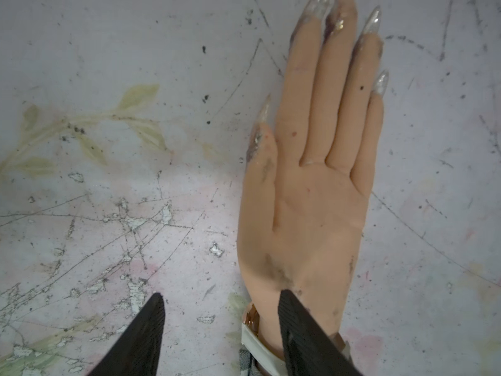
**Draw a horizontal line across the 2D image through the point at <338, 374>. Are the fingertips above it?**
Yes.

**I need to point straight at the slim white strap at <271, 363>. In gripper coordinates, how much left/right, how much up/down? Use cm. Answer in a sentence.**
To center the slim white strap at <271, 363> on the tool axis, the gripper moves 3.0 cm to the right and 5.8 cm down.

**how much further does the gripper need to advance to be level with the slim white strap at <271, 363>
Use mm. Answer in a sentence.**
Only counting the approach direction, the slim white strap at <271, 363> is forward of the fingertip plane by 6 mm.

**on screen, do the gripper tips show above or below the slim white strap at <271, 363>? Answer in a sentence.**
The gripper tips appear above the slim white strap at <271, 363> in the shot.

